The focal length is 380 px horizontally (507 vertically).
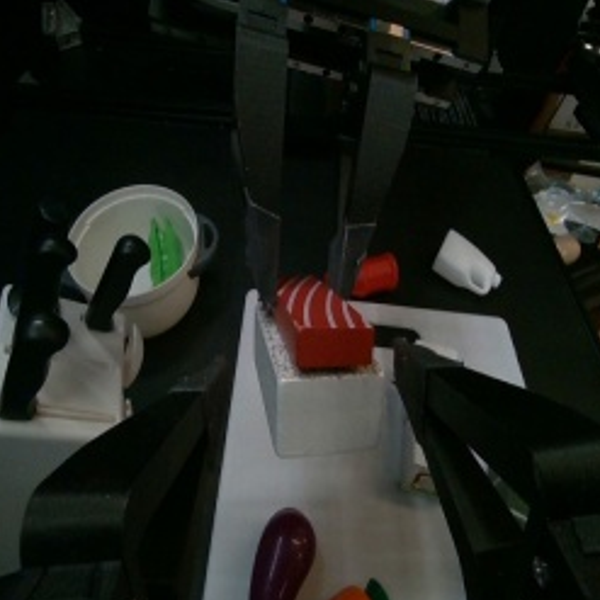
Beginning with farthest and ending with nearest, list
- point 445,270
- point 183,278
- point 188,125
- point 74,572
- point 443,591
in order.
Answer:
point 188,125, point 445,270, point 183,278, point 443,591, point 74,572

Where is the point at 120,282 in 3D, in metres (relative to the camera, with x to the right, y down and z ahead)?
(-0.101, -0.007, 0.215)

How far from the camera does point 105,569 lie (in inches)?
2.71

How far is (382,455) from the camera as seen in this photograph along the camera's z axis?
327 millimetres

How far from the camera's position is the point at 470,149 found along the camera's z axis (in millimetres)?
612

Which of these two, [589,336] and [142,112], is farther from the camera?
[142,112]

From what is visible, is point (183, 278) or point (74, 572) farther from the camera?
point (183, 278)

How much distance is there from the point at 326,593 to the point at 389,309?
0.744 feet

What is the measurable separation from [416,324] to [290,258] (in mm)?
154

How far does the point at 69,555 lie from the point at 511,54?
97.8 centimetres

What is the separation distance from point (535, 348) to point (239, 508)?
1.108 feet

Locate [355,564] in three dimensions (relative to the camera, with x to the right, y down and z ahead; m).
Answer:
(0.042, 0.149, 0.282)

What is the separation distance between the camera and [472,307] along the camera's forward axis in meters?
0.436

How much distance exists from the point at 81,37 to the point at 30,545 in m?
0.801

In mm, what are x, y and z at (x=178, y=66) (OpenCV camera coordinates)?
(-210, -303, 661)

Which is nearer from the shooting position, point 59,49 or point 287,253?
point 287,253

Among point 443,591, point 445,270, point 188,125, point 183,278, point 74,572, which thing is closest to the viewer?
point 74,572

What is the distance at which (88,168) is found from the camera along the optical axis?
1.660 feet

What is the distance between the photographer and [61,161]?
1.670 ft

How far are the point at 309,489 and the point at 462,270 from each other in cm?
26.7

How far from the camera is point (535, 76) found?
0.807 m

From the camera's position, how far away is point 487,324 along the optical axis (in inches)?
16.59

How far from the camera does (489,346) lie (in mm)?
405
